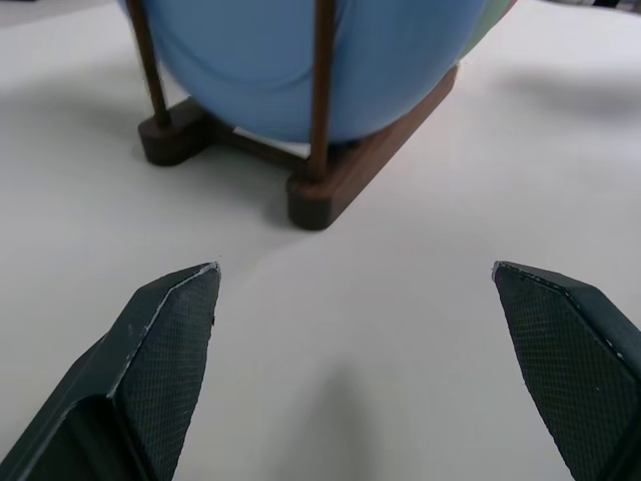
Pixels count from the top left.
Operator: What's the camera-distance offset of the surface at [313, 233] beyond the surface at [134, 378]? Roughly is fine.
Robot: 0.12 m
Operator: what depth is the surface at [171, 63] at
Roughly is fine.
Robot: 0.18 m
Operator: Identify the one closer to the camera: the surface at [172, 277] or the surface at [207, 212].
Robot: The surface at [172, 277]
